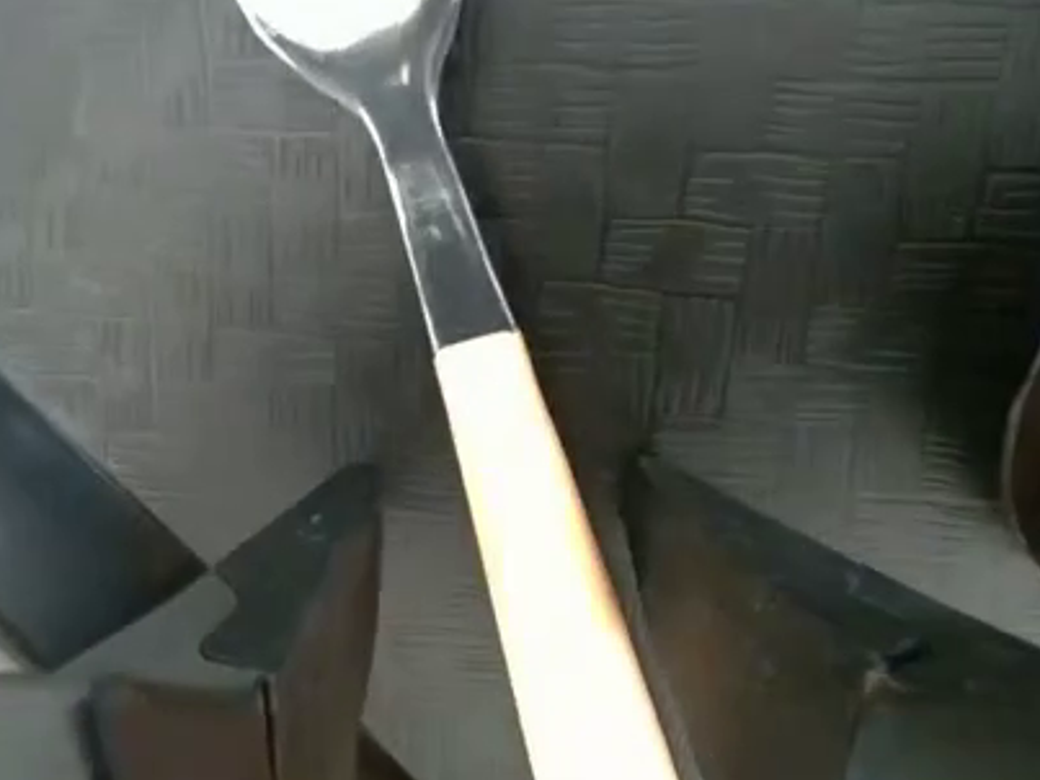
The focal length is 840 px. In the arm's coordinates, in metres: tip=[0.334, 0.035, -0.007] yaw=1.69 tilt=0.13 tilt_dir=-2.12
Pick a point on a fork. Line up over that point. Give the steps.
Fork: at (486, 380)
Where the gripper would land: (504, 507)
Offset right in the image ≈ -0.002 m
Offset up in the image ≈ 0.020 m
Image right, in the arm's axes = (cos(yaw), sin(yaw)) = (cos(1.69), sin(1.69)) = (-0.119, 0.993)
Image up, in the arm's axes = (-sin(yaw), cos(yaw)) = (-0.993, -0.119)
Move = offset right × image right + offset up × image up = -0.002 × (-0.119, 0.993) + 0.020 × (-0.993, -0.119) = (-0.020, -0.004) m
Goal = tip + move = (0.334, 0.035) + (-0.020, -0.004) = (0.314, 0.031) m
Length of the move = √((-0.020)² + (-0.004)²) = 0.02040 m
Lined up before moving (within 0.02 m)? 0.02040 ≥ 0.02, so no
